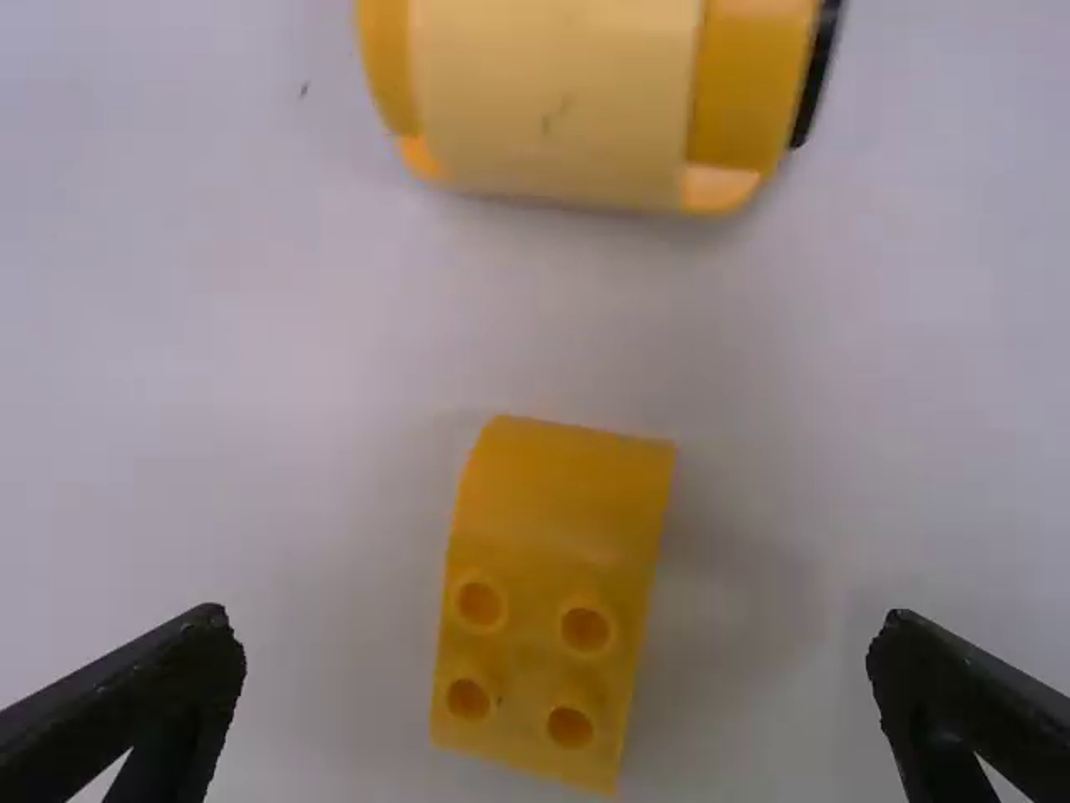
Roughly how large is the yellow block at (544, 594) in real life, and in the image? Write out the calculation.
Real size ≈ 5.5 cm
Edges: (514, 765), (575, 427)
Size in the image = √((575 - 514)² + (765 - 427)²) = 343 px
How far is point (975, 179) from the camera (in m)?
0.09
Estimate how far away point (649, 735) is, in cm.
11.9
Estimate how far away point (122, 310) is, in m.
0.13
